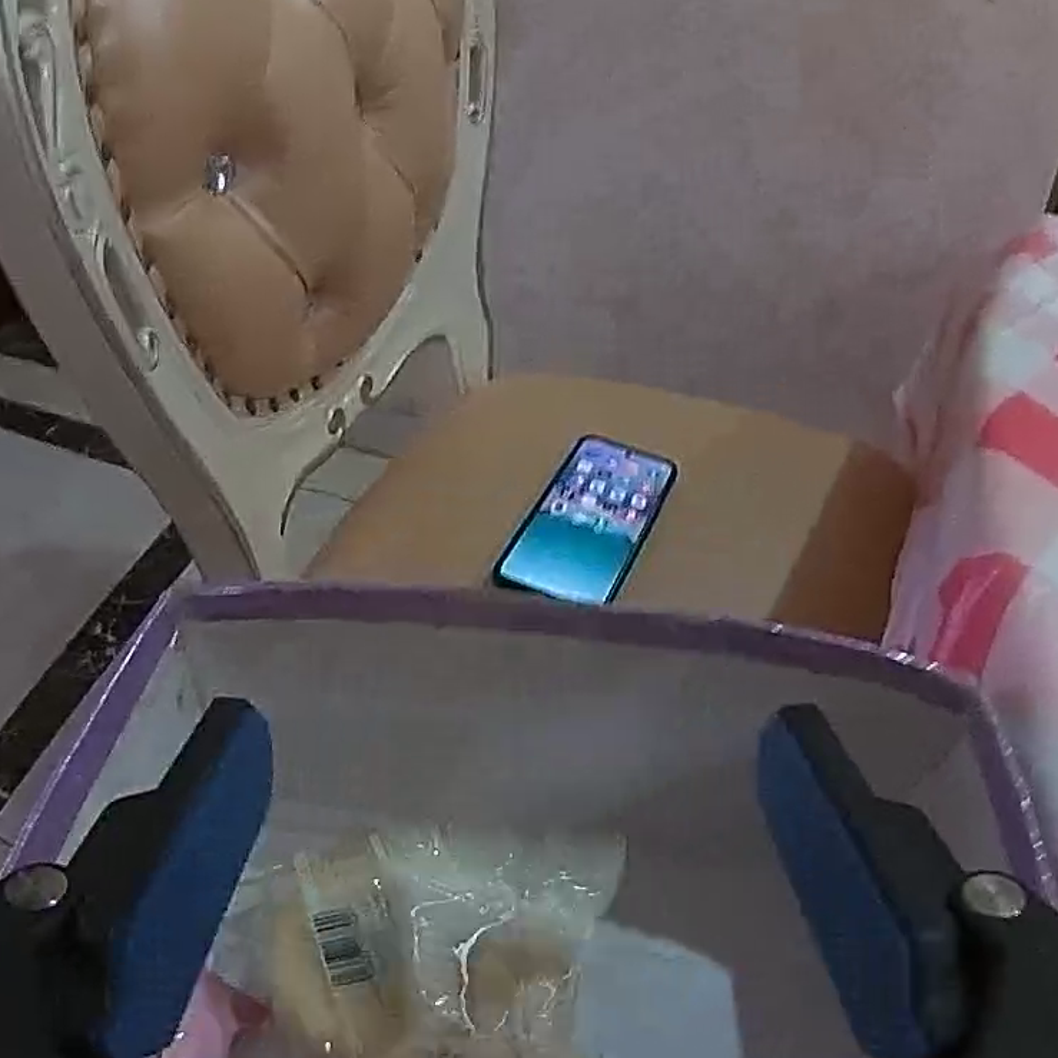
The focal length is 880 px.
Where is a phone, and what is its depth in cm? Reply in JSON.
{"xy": [589, 517], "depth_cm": 57.6}
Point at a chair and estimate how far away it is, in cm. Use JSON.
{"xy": [254, 110], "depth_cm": 40.4}
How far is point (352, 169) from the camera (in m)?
0.491
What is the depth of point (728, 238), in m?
1.028
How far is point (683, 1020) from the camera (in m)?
0.241
